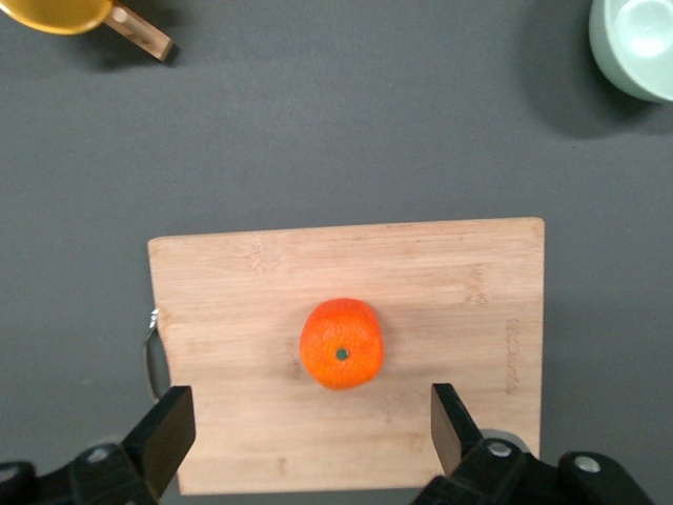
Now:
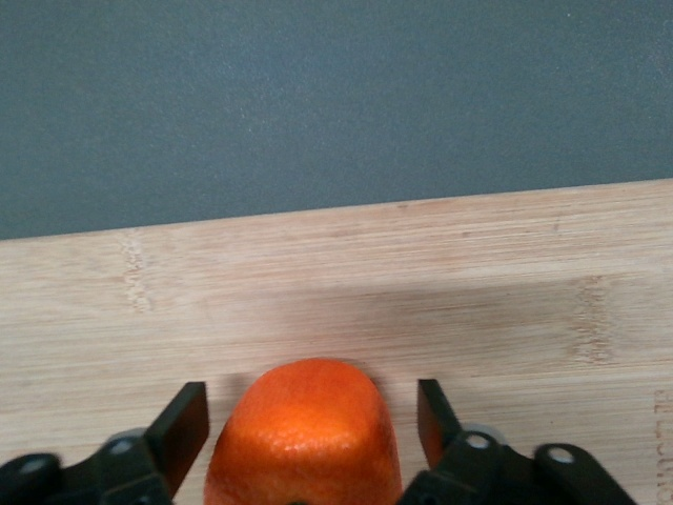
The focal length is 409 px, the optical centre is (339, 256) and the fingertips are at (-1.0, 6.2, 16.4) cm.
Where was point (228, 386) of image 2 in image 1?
[299, 312]
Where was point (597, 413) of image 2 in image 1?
[480, 330]
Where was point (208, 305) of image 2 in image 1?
[292, 271]
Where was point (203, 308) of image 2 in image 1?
[289, 273]
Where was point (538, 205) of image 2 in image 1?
[453, 229]
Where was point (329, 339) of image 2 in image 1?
[350, 289]
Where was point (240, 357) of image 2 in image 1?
[306, 297]
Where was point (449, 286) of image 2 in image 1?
[410, 266]
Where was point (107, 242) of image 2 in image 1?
[243, 238]
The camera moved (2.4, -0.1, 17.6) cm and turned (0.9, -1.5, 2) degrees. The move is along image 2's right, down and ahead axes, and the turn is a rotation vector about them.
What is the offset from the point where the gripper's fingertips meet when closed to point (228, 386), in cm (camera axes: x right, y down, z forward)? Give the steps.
Same point in image 1: (299, 312)
Lens distortion: small
Without the rotation = (299, 312) rotated by (-0.9, 1.5, -2) degrees = (312, 320)
Shift in x = 312 − 228 = 84 px
Pixels from centre = 312 − 339 = -27 px
Depth = (focal length × move right − pixels from centre × move ahead) / shift = (409 × 2.4 − (-27) × 17.6) / 84 = (981.6 − (-475.2)) / 84 = 1456.8 / 84 = 17.3 cm
Right of the camera = (x − centre x) × depth / focal length = (228 − 339) × 17.3 / 409 = -4.7 cm
Down from the camera = (y − centre y) × depth / focal length = (386 − 256) × 17.3 / 409 = 5.5 cm
From the fingertips = (right, down, depth) − fingertips = (-4.7, 5.5, 17.3) − (-1.0, 6.2, 16.4) = (-3.7, -0.7, 0.9) cm
Would the fingertips close on that exact spot? maybe
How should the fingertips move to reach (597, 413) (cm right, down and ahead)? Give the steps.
Same point in image 1: (480, 330)
Lens distortion: small
Without the rotation = (480, 330) rotated by (-0.9, 1.5, -2) degrees = (495, 332)
Shift in x = 495 − 597 = -102 px
Pixels from centre = 495 − 339 = 156 px
Depth = (focal length × move right − pixels from centre × move ahead) / shift = (409 × 2.4 − 156 × 17.6) / (-102) = (981.6 − 2745.6) / (-102) = -1764 / (-102) = 17.3 cm
Right of the camera ≈ 11.0 cm
Down from the camera ≈ 6.8 cm
From the fingertips = (right, down, depth) − fingertips = (11.0, 6.8, 17.3) − (-1.0, 6.2, 16.4) = (12.0, 0.6, 0.9) cm
Would the fingertips close on that exact spot? no
